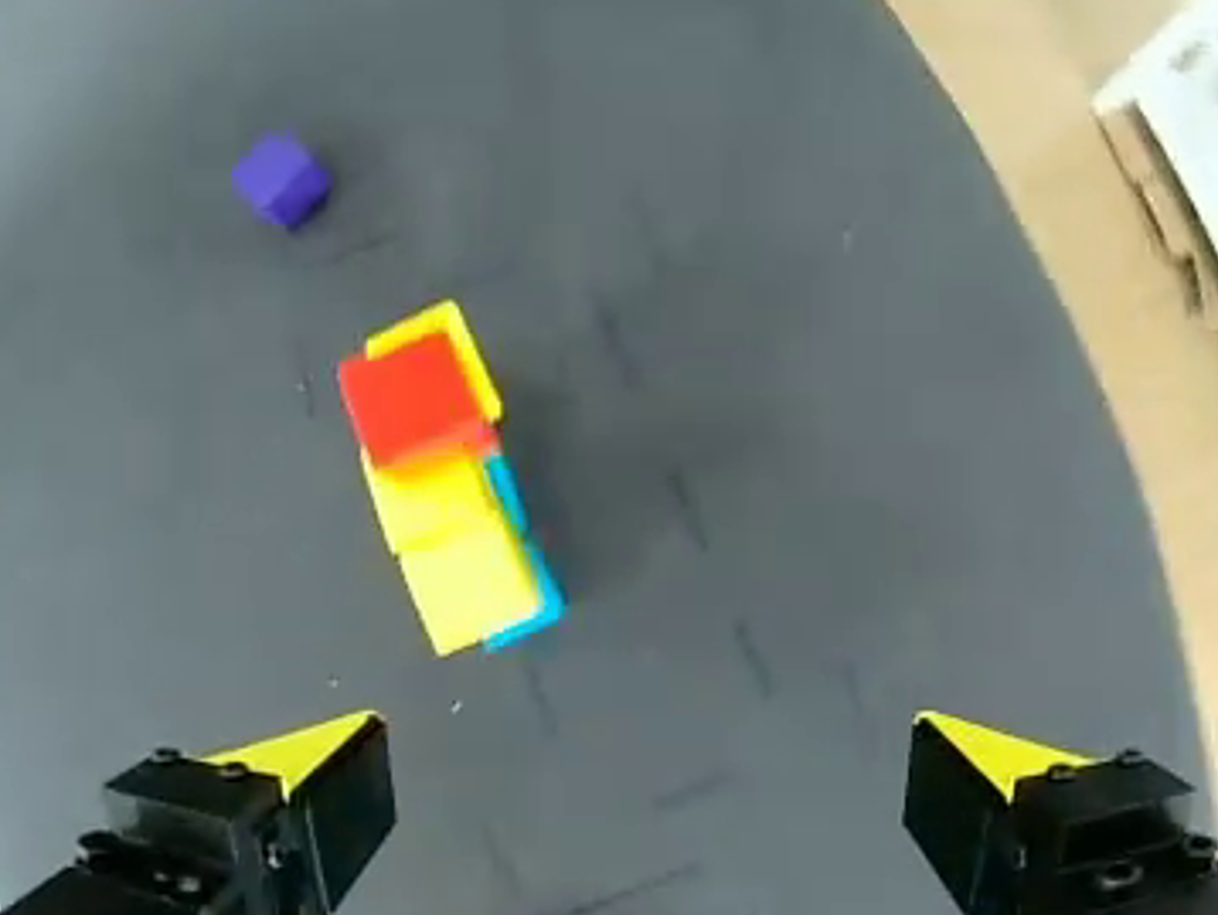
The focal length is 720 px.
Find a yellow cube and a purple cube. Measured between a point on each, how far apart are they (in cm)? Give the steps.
Yellow cube: at (474, 583), depth ~ 18.9 cm
Purple cube: at (280, 175), depth ~ 26.1 cm
Difference across the image ~ 19.9 cm
Depth difference = 26.1 - 18.9 = 7.2 cm
Total distance = sqrt(difference across the image**2 + depth difference**2) = sqrt(19.9**2 + 7.2**2) = 21.2 cm
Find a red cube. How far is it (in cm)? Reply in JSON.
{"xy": [406, 396], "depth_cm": 16.6}
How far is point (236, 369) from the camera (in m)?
0.277
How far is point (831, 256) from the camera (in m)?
0.309
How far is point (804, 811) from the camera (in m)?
0.274
